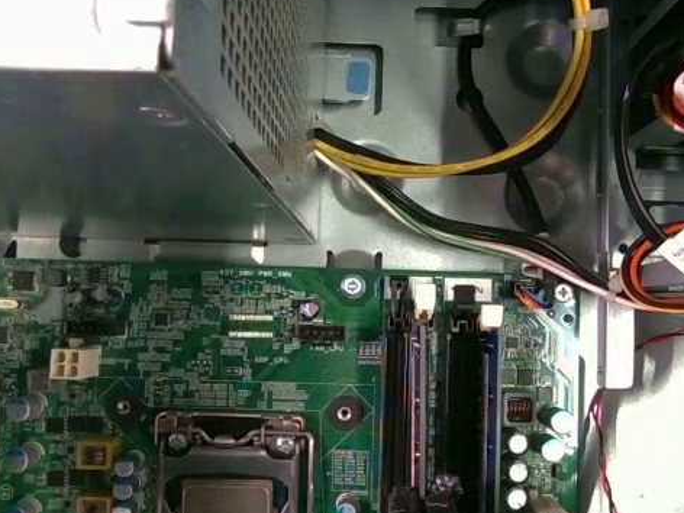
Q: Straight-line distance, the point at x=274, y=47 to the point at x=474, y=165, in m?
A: My estimate is 0.069 metres.
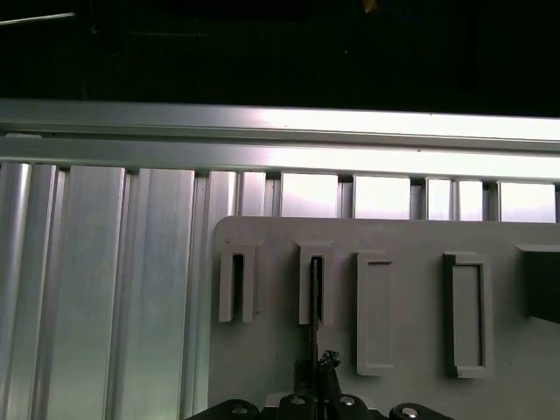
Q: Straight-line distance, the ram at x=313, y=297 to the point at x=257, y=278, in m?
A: My estimate is 0.032 metres.
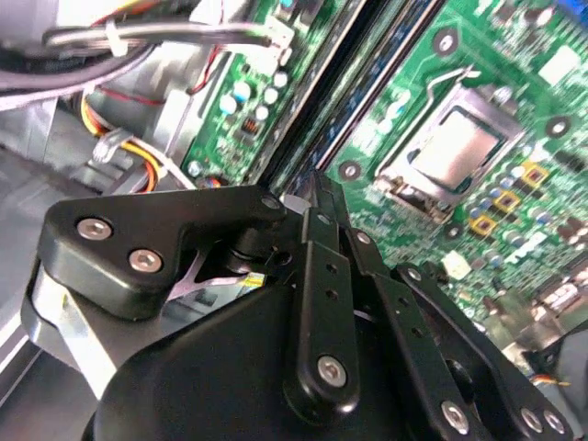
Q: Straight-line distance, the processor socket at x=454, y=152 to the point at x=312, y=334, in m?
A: My estimate is 0.150 metres.
